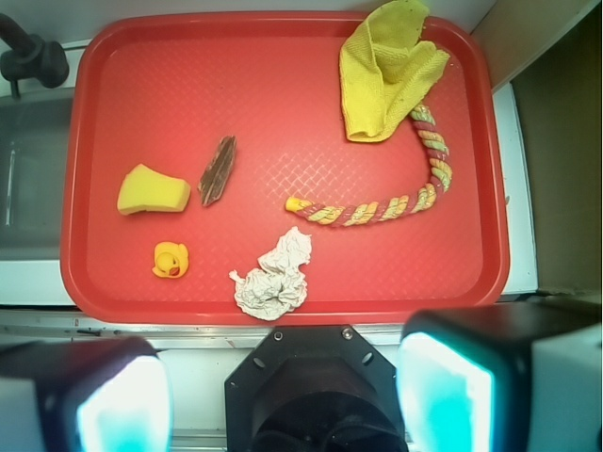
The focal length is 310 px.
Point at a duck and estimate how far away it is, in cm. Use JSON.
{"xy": [170, 258], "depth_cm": 26.1}
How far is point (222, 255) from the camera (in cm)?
28.4
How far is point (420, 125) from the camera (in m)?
0.293
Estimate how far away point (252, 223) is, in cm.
28.7
